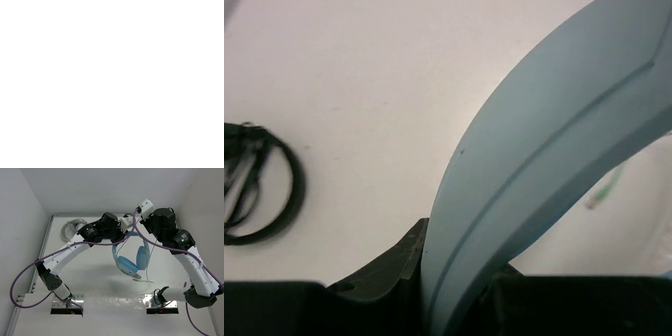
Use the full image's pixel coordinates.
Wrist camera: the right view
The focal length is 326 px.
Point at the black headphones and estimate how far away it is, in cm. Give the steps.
Pixel: (241, 178)
Endpoints: (248, 124), (248, 244)
Size in pixels = 244 - 124 = 120 px
Actual size ≈ 16.1 cm
Distance = focal length · actual size / size in pixels = 326 · 16.1 / 120 = 43.7 cm
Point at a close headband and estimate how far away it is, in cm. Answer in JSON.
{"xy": [548, 154], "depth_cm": 6.3}
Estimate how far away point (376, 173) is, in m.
0.457
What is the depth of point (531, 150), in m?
0.066
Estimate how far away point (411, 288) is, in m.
0.077
